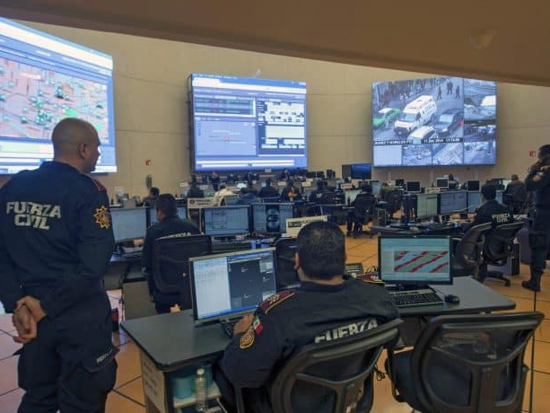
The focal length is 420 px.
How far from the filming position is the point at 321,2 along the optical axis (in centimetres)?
256

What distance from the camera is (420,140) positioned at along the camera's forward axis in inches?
539

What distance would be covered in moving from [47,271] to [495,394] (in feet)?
6.37

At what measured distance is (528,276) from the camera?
18.3 ft

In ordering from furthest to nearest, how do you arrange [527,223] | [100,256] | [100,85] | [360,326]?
[100,85], [527,223], [100,256], [360,326]

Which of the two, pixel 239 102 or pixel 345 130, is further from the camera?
pixel 345 130

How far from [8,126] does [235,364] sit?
613cm

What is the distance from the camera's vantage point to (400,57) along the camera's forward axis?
3.75 metres

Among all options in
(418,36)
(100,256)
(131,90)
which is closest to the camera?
(100,256)

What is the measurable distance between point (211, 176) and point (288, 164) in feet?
9.07

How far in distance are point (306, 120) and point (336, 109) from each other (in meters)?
1.27

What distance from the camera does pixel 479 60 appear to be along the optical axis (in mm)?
3965

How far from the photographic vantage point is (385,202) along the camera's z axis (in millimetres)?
9599

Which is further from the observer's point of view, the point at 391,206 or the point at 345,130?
the point at 345,130

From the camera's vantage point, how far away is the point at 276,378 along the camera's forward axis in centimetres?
146

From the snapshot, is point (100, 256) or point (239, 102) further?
point (239, 102)

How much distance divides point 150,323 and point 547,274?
18.1 ft

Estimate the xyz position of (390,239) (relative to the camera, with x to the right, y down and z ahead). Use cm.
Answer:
(77, 22, 277)

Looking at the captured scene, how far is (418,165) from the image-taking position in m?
13.8

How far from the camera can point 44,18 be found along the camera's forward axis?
2.45 m

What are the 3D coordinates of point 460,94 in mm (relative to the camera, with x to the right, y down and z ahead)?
(5832, -3508, 13119)

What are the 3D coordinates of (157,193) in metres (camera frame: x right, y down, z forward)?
(-1.96, -0.22, 6.98)

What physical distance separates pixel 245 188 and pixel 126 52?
456 cm
